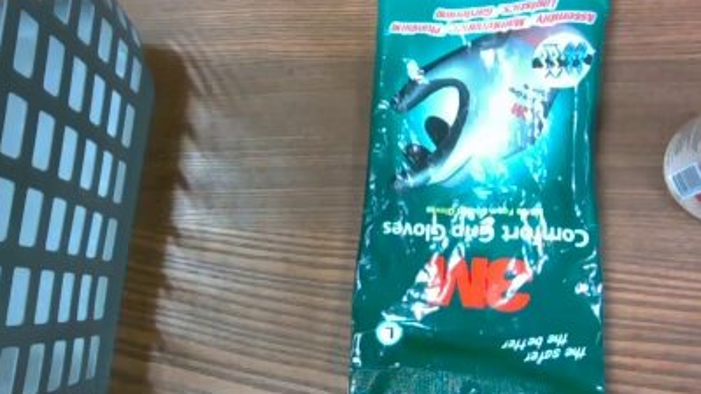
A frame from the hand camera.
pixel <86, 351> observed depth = 31.4 centimeters.
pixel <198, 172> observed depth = 39.2 centimeters.
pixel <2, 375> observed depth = 22.8 centimeters.
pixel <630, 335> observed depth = 34.3 centimeters.
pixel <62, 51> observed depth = 26.5 centimeters.
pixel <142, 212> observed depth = 39.1 centimeters.
